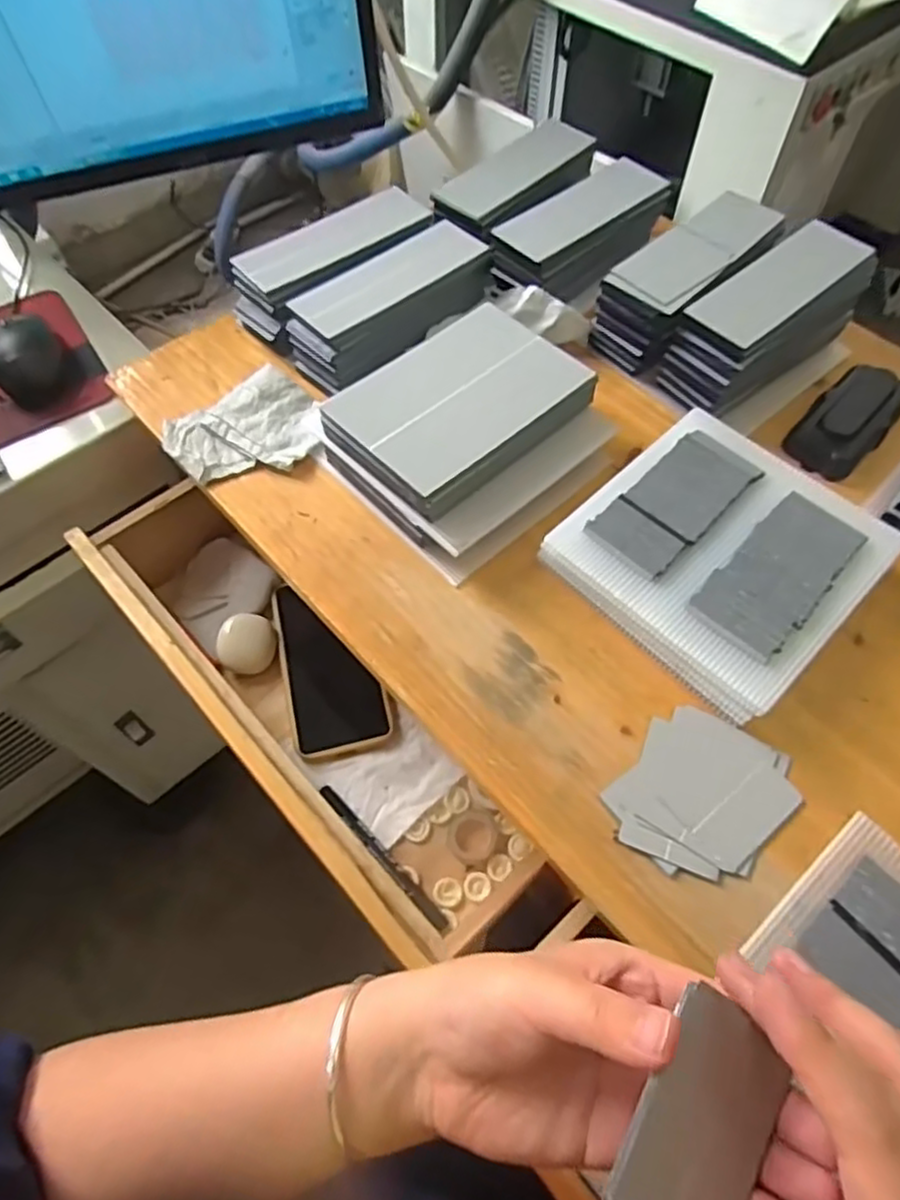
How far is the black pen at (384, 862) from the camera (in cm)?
51.7
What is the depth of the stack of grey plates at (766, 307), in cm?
52.1
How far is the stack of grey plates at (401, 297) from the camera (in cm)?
54.3
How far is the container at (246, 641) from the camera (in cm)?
59.8
